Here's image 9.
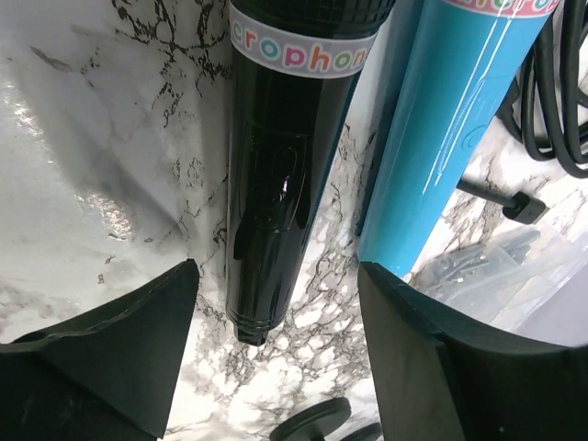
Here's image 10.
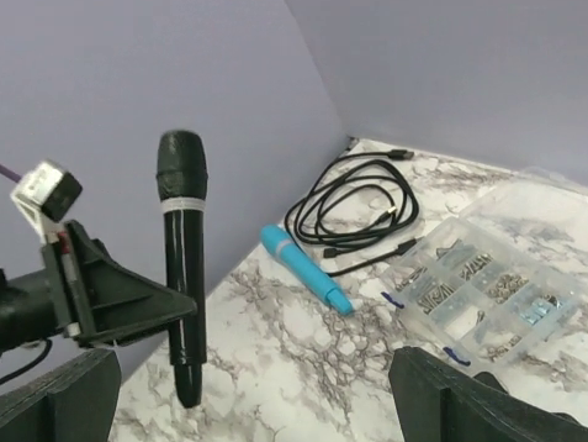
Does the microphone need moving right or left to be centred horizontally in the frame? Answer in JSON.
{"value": "right"}
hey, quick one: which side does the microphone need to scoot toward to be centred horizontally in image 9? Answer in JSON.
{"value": "left"}
